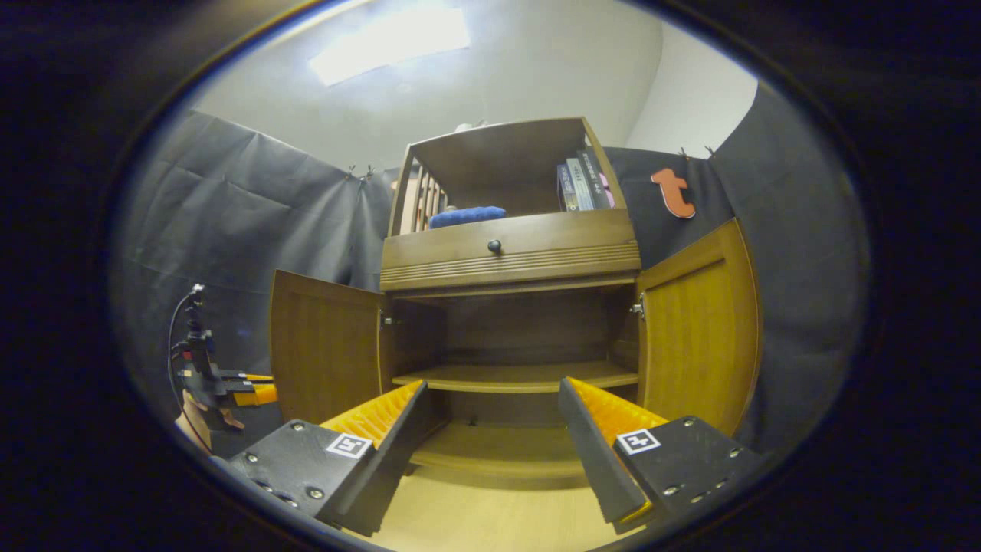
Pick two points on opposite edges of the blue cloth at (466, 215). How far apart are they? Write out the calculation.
Real span ≈ 18.0 cm
Edges: (429, 221), (503, 210)
Span in the image = √((503 − 429)² + (221 − 210)²) = 75 px
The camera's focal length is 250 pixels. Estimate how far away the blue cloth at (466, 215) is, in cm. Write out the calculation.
Distance from the camera = focal length × real span ÷ span in the image = 250 × 18.0 ÷ 75 = 60.0 cm
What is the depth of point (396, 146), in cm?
209.2
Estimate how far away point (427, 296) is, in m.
0.50
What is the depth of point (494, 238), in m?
0.48
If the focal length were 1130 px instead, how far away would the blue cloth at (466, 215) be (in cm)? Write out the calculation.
Distance from the camera = focal length × real span ÷ span in the image = 1130 × 18.0 ÷ 75 = 271.2 cm
